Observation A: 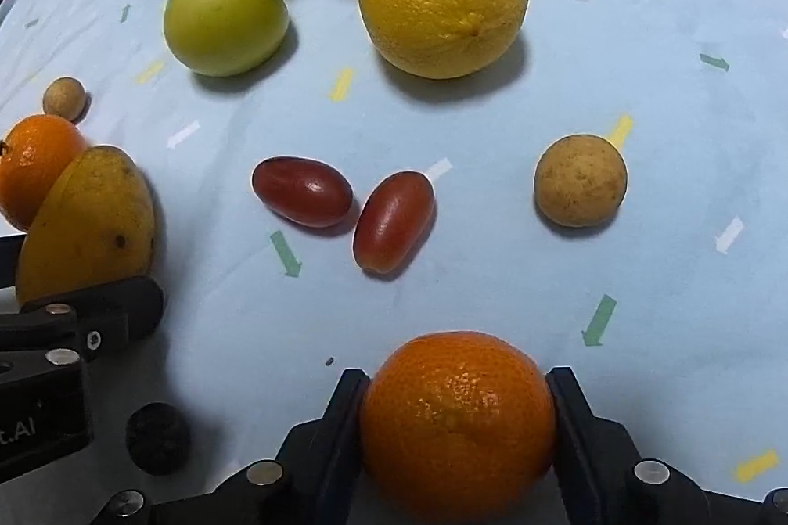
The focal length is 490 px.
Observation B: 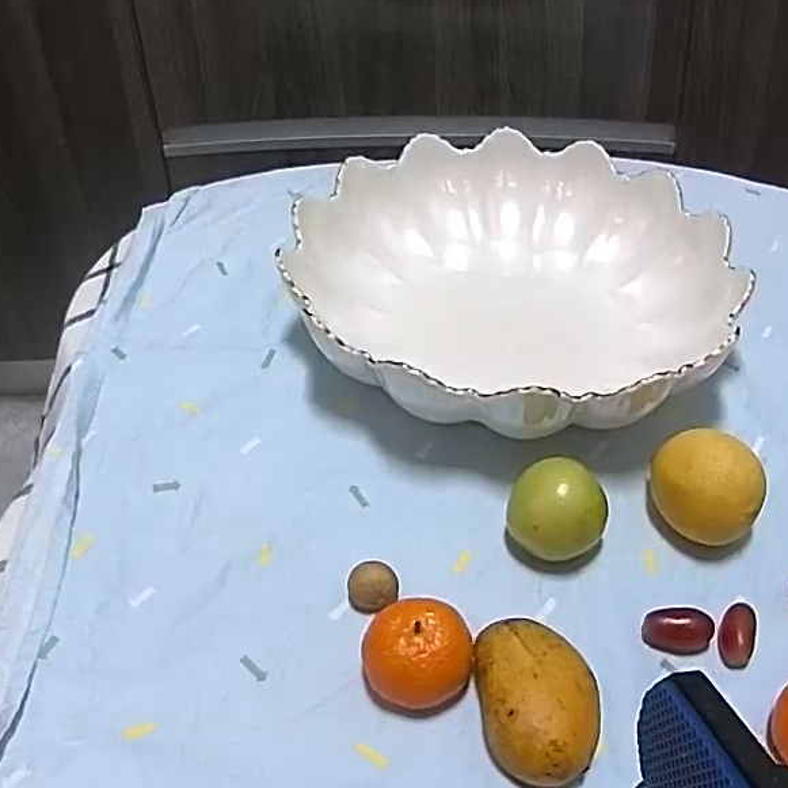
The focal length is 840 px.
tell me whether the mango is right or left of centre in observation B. Right
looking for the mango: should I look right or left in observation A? Left
